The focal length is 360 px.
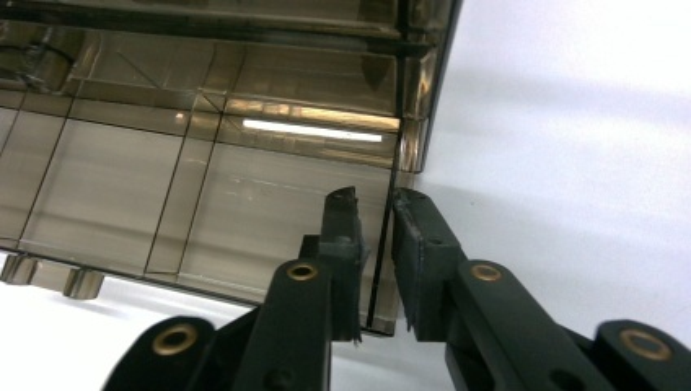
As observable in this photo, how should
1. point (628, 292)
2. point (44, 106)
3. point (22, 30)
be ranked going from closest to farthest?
1. point (22, 30)
2. point (628, 292)
3. point (44, 106)

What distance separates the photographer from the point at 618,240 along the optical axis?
11.3 cm

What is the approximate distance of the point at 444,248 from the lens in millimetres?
68

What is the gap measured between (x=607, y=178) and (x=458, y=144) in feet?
0.162

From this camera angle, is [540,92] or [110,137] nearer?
[540,92]

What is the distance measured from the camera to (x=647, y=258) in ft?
0.362

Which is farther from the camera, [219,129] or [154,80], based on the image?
[219,129]

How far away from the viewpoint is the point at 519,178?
122mm

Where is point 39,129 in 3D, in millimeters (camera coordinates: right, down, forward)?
(-137, -29, 157)

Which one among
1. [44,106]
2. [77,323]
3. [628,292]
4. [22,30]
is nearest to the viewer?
[22,30]

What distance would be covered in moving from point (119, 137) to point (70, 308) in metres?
0.070

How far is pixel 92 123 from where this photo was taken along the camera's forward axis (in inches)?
6.06

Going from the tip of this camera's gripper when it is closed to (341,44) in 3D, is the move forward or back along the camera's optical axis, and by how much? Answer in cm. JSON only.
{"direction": "back", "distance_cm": 4.7}

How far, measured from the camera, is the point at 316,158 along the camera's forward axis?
0.440 feet

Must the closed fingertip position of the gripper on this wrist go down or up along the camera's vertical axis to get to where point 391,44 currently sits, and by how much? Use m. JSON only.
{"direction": "up", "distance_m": 0.033}

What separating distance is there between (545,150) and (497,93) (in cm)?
2.7

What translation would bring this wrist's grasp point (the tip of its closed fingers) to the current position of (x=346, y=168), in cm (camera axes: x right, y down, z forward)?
(-0.8, -1.6, 1.9)

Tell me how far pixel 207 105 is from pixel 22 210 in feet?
0.300

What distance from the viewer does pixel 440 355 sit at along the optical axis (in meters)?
0.113

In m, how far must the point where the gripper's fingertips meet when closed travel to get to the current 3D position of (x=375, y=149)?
0.025

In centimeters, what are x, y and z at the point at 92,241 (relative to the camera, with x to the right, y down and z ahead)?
(-10.1, 1.9, 14.0)

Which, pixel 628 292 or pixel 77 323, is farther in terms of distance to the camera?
pixel 77 323

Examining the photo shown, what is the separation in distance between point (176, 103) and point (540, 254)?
14.9 cm

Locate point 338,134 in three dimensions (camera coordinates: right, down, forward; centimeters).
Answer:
(-0.3, -2.3, 13.4)

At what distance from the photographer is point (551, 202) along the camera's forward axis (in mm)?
118

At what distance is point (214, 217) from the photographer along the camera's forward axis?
13.5 cm

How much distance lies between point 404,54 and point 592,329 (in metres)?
0.103
